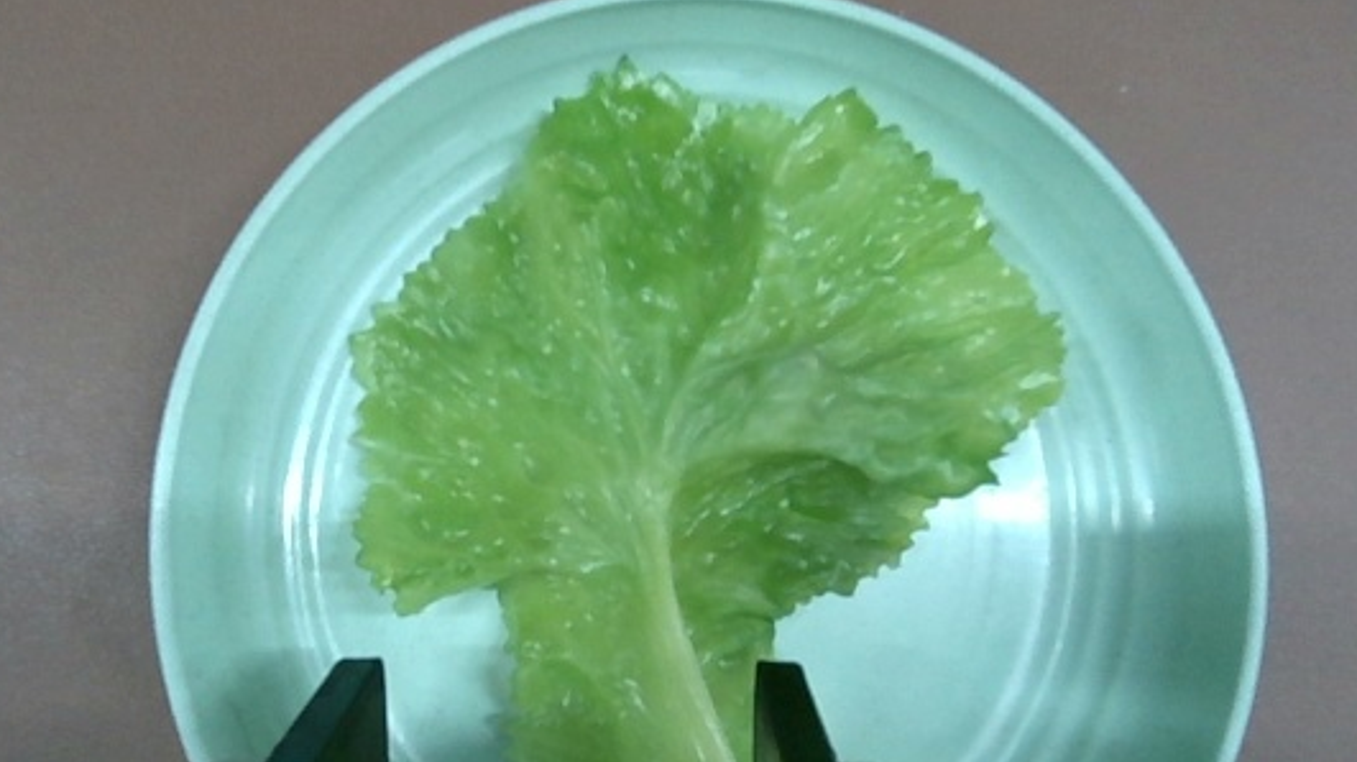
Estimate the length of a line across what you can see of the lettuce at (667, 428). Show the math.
Real size ≈ 12.6 cm
Edges: (512, 685), (864, 104)
Apparent size = sqrt((864 - 512)^2 + (685 - 104)^2) = 679 px
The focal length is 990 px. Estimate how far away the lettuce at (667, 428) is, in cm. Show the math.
Distance = focal length * real size / apparent size = 990 * 12.6 / 679 = 18.4 cm
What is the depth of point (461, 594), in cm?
18.2
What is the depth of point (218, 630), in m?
0.164
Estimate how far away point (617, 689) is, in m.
0.168
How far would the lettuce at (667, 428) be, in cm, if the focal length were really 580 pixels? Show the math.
Distance = focal length * real size / apparent size = 580 * 12.6 / 679 = 10.8 cm
